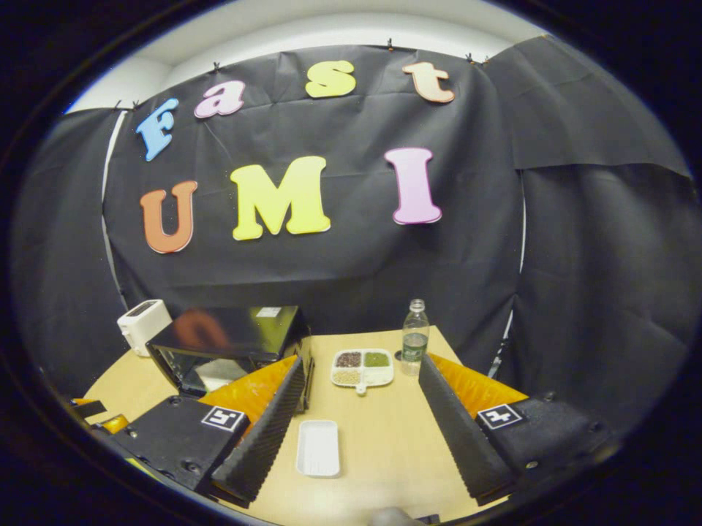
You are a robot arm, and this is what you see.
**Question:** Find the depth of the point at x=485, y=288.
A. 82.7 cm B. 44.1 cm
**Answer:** A

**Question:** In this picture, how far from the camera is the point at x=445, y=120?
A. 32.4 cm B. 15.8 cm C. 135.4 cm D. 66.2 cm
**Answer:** D

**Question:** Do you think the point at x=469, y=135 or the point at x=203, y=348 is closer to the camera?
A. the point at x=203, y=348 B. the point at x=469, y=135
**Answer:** A

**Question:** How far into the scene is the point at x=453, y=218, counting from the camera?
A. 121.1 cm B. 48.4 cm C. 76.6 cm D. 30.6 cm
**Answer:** C

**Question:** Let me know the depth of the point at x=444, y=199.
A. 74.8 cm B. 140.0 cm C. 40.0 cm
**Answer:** A

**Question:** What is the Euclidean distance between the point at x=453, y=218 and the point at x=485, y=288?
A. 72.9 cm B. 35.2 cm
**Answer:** B

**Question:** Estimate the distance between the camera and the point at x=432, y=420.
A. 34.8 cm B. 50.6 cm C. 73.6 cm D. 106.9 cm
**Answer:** A

